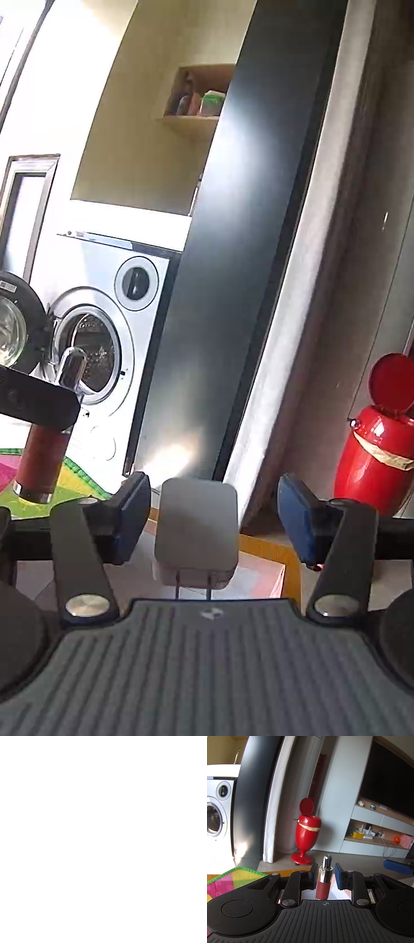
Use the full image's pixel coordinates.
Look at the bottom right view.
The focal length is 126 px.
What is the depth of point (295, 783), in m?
1.231
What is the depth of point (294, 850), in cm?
153.1
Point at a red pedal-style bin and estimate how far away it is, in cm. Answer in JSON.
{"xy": [307, 832], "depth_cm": 121.0}
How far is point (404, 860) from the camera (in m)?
2.310
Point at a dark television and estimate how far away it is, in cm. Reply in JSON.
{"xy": [392, 786], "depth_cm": 177.1}
